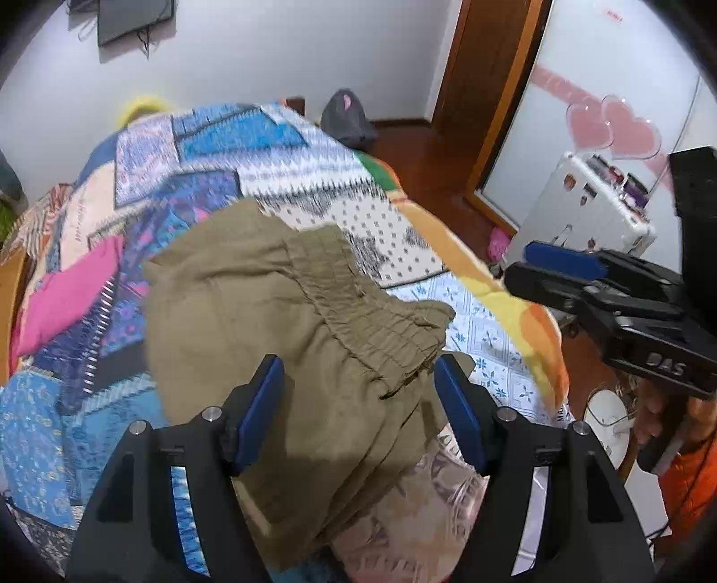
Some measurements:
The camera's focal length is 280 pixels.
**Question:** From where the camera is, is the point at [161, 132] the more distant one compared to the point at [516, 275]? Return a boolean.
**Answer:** True

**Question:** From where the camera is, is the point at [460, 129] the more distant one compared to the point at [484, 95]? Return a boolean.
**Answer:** True

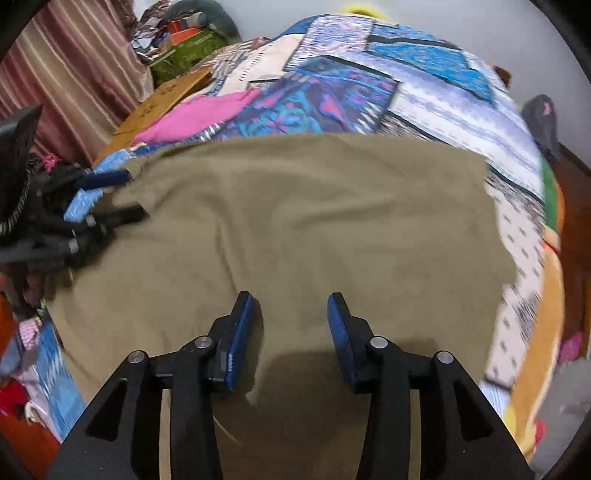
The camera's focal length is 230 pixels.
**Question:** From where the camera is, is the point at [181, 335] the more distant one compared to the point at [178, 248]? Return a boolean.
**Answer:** False

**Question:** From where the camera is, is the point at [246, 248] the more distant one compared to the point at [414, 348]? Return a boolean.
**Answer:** True

